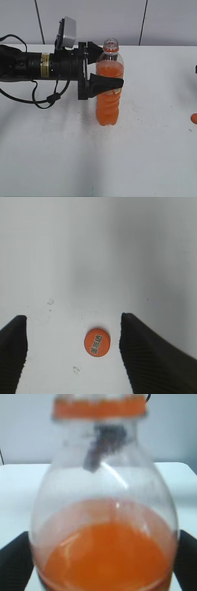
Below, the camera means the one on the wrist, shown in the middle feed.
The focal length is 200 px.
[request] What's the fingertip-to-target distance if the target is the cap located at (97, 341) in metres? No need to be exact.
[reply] roughly 0.11 m
